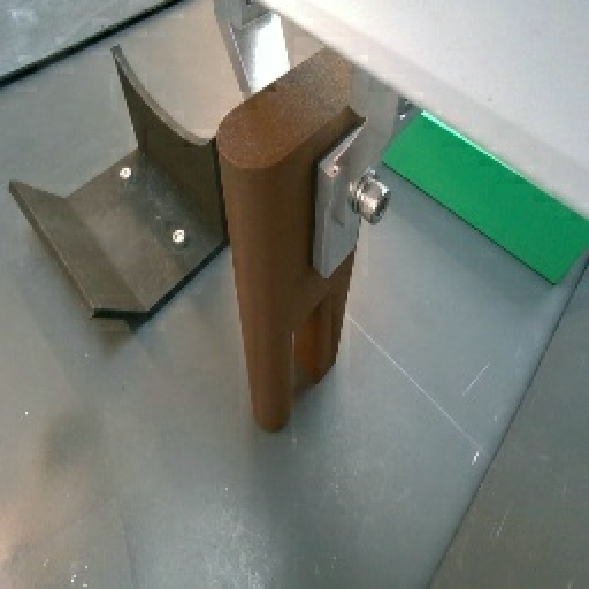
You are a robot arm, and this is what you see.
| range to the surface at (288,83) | 11.5 cm |
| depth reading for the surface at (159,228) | 27.9 cm |
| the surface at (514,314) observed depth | 25.9 cm |
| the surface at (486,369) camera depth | 23.9 cm |
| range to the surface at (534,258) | 27.2 cm |
